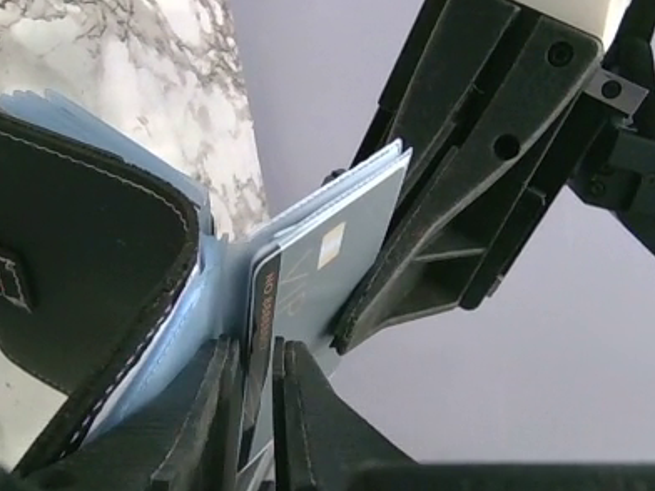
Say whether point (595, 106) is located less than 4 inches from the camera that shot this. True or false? false
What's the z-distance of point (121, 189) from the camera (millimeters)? 129 millimeters from the camera.
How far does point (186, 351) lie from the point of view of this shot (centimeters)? The depth is 11.8 centimeters.
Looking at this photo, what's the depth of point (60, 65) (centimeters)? 31.3 centimeters.
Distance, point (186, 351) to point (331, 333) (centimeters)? It comes to 7.4 centimeters.
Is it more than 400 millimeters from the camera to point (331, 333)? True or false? false
